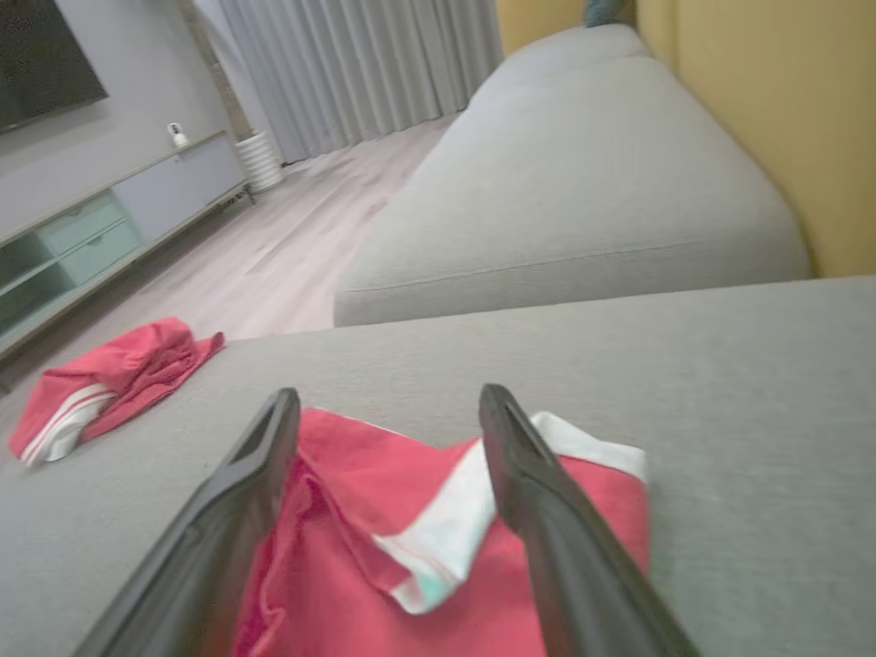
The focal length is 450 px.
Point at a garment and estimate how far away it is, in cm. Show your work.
Pixel: (92, 393)
Opposite edges: (93, 350), (130, 417)
Size in pixels = √((130 − 93)² + (417 − 350)²) = 77 px
Real size ≈ 7.9 cm
Depth = focal length × real size / size in pixels = 450 × 7.9 / 77 = 46.2 cm
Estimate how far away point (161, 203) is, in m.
2.477
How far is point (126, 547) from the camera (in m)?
0.300
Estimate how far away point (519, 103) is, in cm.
106.9
